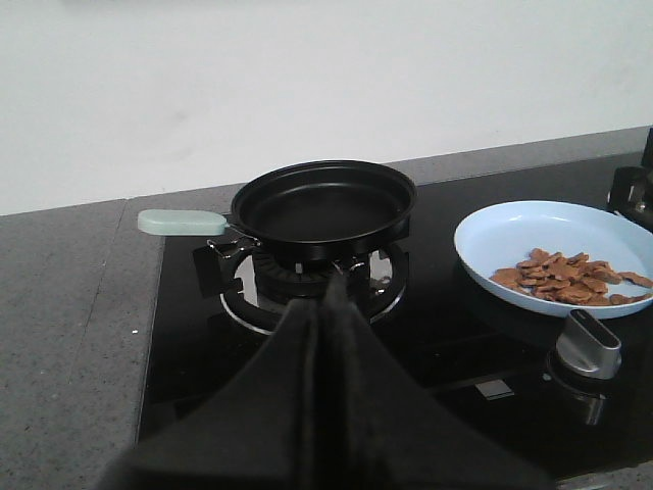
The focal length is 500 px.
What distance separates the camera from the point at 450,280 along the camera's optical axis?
1.550 ft

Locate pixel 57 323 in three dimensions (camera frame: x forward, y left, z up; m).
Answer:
(0.454, 0.243, -0.091)

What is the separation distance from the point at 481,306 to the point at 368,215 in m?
0.127

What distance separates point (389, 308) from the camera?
1.421 ft

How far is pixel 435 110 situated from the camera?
72.5cm

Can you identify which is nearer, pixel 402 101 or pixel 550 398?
pixel 550 398

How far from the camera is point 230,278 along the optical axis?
0.446 meters

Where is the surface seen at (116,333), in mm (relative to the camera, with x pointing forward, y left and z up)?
(437, 183, -96)

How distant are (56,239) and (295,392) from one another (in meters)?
0.605

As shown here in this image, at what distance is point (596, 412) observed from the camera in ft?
1.087

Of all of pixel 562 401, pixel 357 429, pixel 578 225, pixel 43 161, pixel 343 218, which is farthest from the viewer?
pixel 43 161

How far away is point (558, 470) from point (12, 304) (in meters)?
0.480

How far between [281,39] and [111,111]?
0.755 ft

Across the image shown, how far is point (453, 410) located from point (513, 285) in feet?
0.466

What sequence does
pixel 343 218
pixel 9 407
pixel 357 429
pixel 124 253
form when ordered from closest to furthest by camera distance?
pixel 357 429 < pixel 9 407 < pixel 343 218 < pixel 124 253

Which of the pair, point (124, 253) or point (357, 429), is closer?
point (357, 429)

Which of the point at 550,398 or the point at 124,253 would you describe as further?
the point at 124,253

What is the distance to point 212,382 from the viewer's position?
1.233 feet

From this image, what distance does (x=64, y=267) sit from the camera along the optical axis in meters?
0.536

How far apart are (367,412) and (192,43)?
617 mm

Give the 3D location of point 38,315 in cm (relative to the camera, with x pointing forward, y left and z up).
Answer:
(46.5, 26.6, -8.6)

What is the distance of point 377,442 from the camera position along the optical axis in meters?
0.063

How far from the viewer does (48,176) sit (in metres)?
0.650
